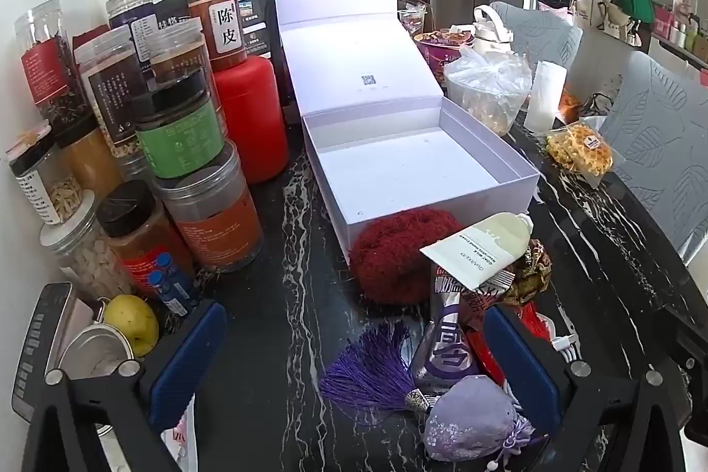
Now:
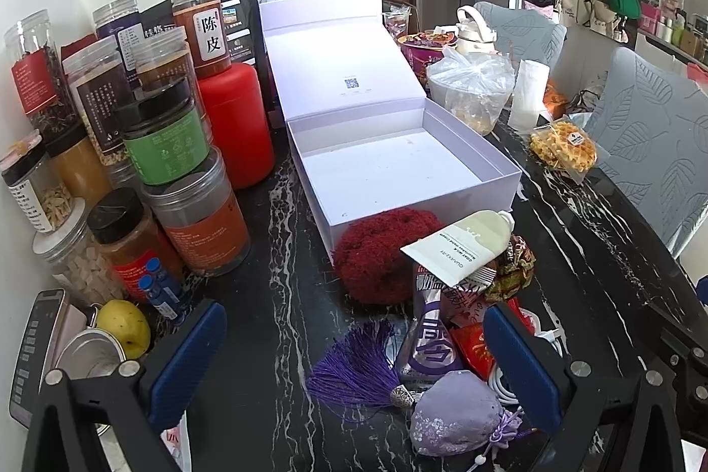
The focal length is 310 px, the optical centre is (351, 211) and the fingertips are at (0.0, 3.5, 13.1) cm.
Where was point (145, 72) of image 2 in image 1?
[159, 63]
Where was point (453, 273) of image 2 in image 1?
[473, 276]
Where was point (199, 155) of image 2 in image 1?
[213, 149]
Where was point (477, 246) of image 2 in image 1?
[497, 249]
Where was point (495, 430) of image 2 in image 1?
[509, 436]
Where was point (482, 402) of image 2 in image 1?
[497, 407]
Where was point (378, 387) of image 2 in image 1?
[392, 390]
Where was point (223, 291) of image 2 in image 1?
[235, 287]
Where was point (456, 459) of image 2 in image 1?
[468, 465]
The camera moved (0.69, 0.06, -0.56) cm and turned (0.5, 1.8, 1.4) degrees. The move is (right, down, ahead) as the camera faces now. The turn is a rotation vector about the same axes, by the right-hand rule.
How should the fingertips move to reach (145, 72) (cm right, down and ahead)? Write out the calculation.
In image 1: (159, 63)
Lens distortion: too large to triangulate
Depth ≈ 22.0 cm
Right of the camera ≈ -19.2 cm
Down from the camera ≈ -12.9 cm
Offset = (right, down, depth) - fingertips = (-19.2, -12.9, 22.0) - (0.0, 3.5, 13.1) = (-19.2, -16.4, 8.9) cm
Between the fingers? no
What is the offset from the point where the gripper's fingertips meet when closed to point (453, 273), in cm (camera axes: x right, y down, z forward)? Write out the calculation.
In image 1: (473, 276)
Lens distortion: too large to triangulate
Depth ≈ 19.6 cm
Right of the camera ≈ 6.9 cm
Down from the camera ≈ 4.1 cm
Offset = (right, down, depth) - fingertips = (6.9, 4.1, 19.6) - (0.0, 3.5, 13.1) = (6.9, 0.6, 6.5) cm
Between the fingers? no
